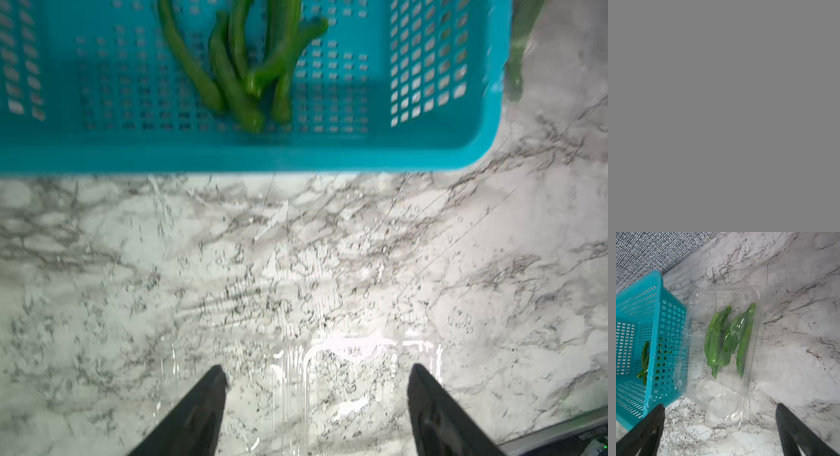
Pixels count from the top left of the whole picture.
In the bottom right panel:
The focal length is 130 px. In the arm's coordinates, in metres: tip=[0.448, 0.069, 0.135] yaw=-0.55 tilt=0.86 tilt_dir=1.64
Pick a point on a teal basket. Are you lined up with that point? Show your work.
Teal basket: pixel (623, 387)
Where the gripper would land if it went straight down: (764, 389)
Offset right in the image ≈ -0.385 m
Offset up in the image ≈ -0.021 m
Image right, in the arm's axes = (cos(yaw), sin(yaw)) = (cos(-0.55), sin(-0.55)) = (0.853, -0.523)
Image up, in the arm's axes = (-sin(yaw), cos(yaw)) = (0.523, 0.853)
Move = offset right × image right + offset up × image up = -0.385 × (0.853, -0.523) + (-0.021) × (0.523, 0.853) = (-0.339, 0.183) m
New position = tip + move = (0.448, 0.069) + (-0.339, 0.183) = (0.109, 0.252) m
Distance to move = √((-0.339)² + 0.183²) = 0.385 m
Lined up (within 0.02 m)? 0.385 ≥ 0.02, so no
